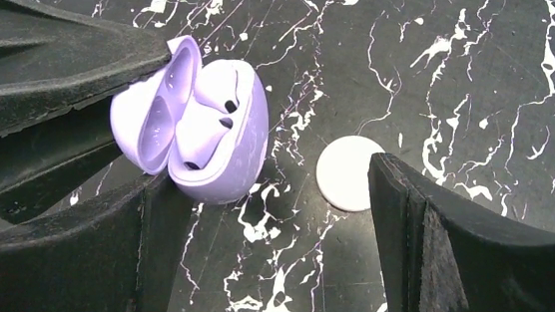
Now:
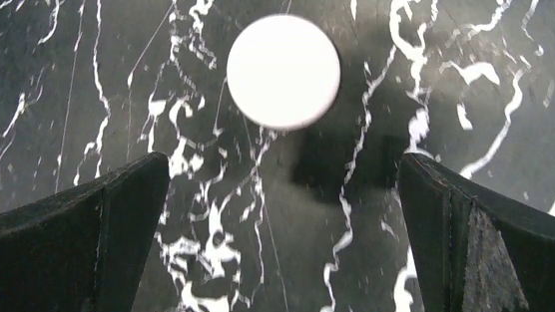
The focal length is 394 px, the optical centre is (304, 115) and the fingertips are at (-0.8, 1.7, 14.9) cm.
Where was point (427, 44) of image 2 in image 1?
[446, 169]
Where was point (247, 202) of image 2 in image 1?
[308, 269]
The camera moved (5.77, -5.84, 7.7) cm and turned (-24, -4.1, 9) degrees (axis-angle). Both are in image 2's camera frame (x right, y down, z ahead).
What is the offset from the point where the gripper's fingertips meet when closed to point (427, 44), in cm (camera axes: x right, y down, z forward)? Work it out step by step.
Same point in image 1: (446, 169)
Lens distortion: small
Corrected for the turn = (446, 169) rotated by (24, 4.1, -9) degrees = (480, -27)
Disparity in y = -27 - 44 = -71 px
Pixels from centre = -27 - 115 = -142 px
Depth = (focal length · move down - pixels from centre · move ahead) / disparity = (394 · (-5.84) - (-142) · 7.7) / (-71) = (-2300.96 - (-1093.4)) / (-71) = -1207.56 / (-71) = 17.0 cm
Right of the camera = (x - centre x) · depth / focal length = (427 - 304) · 17.0 / 394 = 5.3 cm
Down from the camera = (y - centre y) · depth / focal length = (44 - 115) · 17.0 / 394 = -3.1 cm
From the fingertips = (right, down, depth) - fingertips = (5.3, -3.1, 17.0) - (-0.8, 1.7, 14.9) = (6.1, -4.8, 2.1) cm
Between the fingers? no
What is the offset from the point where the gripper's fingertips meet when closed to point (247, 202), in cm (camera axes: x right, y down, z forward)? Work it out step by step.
Same point in image 1: (308, 269)
Lens distortion: small
Corrected for the turn = (308, 269) rotated by (24, 4.1, -9) degrees = (345, 93)
Disparity in y = 93 - 202 = -109 px
Pixels from centre = 93 - 115 = -22 px
Depth = (focal length · move down - pixels from centre · move ahead) / disparity = (394 · (-5.84) - (-22) · 7.7) / (-109) = (-2300.96 - (-169.4)) / (-109) = -2131.56 / (-109) = 19.6 cm
Right of the camera = (x - centre x) · depth / focal length = (247 - 304) · 19.6 / 394 = -2.8 cm
Down from the camera = (y - centre y) · depth / focal length = (202 - 115) · 19.6 / 394 = 4.3 cm
From the fingertips = (right, down, depth) - fingertips = (-2.8, 4.3, 19.6) - (-0.8, 1.7, 14.9) = (-2.0, 2.6, 4.7) cm
Between the fingers? no
